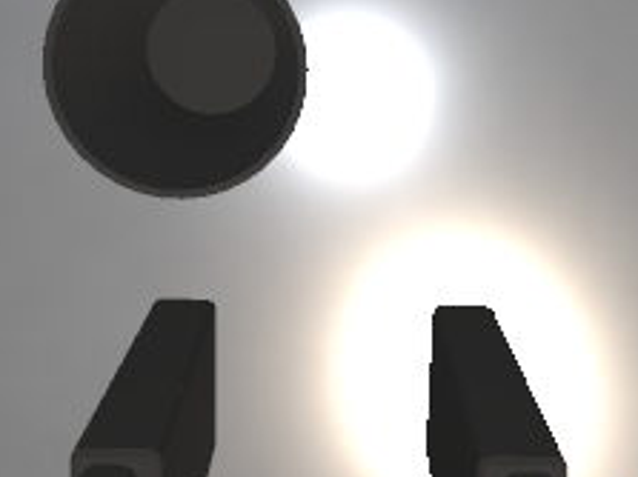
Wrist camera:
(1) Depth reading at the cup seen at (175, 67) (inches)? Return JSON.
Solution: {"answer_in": 14}
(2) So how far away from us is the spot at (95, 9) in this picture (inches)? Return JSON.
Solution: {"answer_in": 11}
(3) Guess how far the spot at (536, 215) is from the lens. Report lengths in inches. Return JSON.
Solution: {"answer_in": 14}
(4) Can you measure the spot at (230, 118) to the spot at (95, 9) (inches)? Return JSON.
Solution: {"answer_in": 3}
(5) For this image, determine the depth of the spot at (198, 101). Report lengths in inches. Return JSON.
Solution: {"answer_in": 14}
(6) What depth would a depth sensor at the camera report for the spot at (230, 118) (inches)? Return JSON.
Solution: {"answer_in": 13}
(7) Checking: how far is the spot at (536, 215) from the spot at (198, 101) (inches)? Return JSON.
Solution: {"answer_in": 6}
